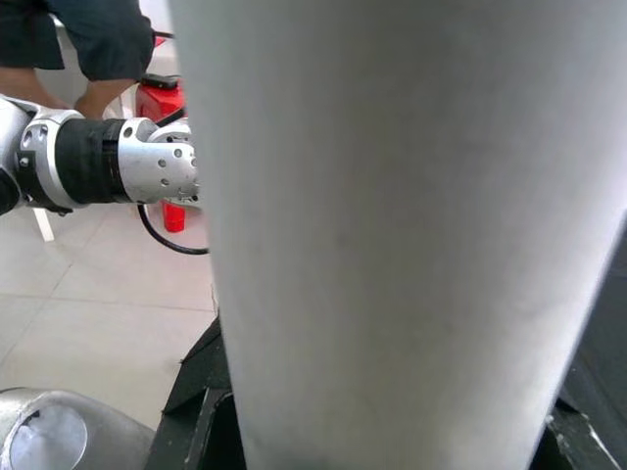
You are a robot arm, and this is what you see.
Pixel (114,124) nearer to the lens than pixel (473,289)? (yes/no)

No

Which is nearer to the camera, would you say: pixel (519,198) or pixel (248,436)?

Pixel (519,198)

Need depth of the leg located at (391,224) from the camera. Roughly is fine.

About 4cm

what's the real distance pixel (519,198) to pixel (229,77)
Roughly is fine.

About 3cm

